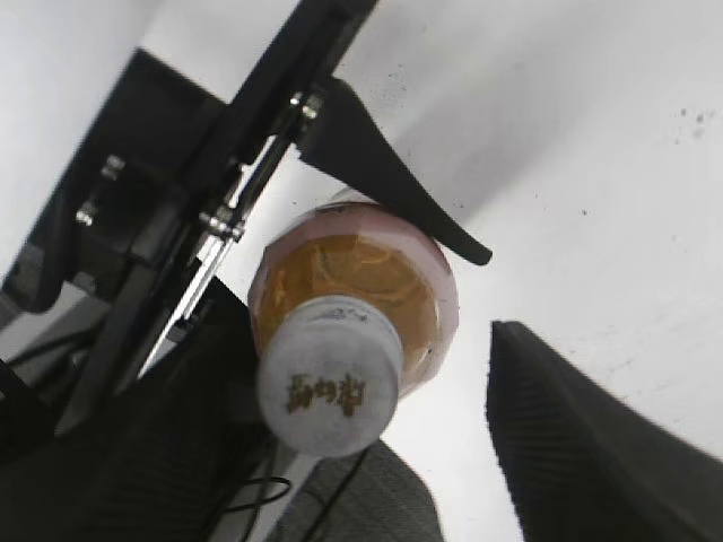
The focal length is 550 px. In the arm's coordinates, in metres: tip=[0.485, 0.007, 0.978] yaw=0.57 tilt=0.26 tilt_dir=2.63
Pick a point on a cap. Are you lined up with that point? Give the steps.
Cap: pixel (330, 390)
Going straight down, the gripper lands at: (359, 366)
Error right in the picture ~ -0.004 m
Error up in the picture ~ 0.000 m
Picture right, in the arm's axes = (cos(yaw), sin(yaw)) = (cos(0.57), sin(0.57)) = (0.842, 0.540)
Picture up, in the arm's axes = (-sin(yaw), cos(yaw)) = (-0.540, 0.842)
Move = error right * picture right + error up * picture up = -0.004 * (0.842, 0.540) + 0.000 * (-0.540, 0.842) = (-0.003, -0.002) m
New position = tip + move = (0.485, 0.007) + (-0.003, -0.002) = (0.482, 0.005) m
Distance to move = sqrt((-0.003)**2 + (-0.002)**2) = 0.004 m
Lined up (within 0.02 m)? 0.004 < 0.02, so yes
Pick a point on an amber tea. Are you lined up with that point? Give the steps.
Amber tea: pixel (362, 272)
Going straight down, the gripper lands at: (359, 366)
Error right in the picture ~ -0.002 m
Error up in the picture ~ 0.015 m
Picture right, in the arm's axes = (cos(yaw), sin(yaw)) = (cos(0.57), sin(0.57)) = (0.842, 0.540)
Picture up, in the arm's axes = (-sin(yaw), cos(yaw)) = (-0.540, 0.842)
Move = error right * picture right + error up * picture up = -0.002 * (0.842, 0.540) + 0.015 * (-0.540, 0.842) = (-0.010, 0.012) m
New position = tip + move = (0.485, 0.007) + (-0.010, 0.012) = (0.475, 0.019) m
Distance to move = sqrt((-0.010)**2 + 0.012**2) = 0.016 m
Lined up (within 0.02 m)? 0.016 < 0.02, so yes
